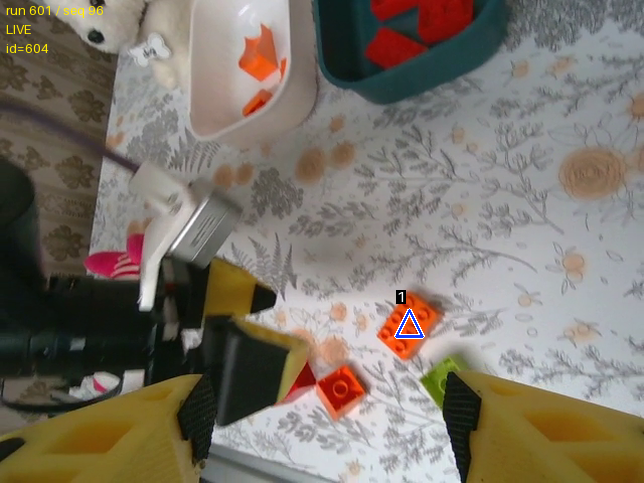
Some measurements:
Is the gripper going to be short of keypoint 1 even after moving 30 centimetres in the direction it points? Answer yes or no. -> no
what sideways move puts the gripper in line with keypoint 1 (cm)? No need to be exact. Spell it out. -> right seven centimetres
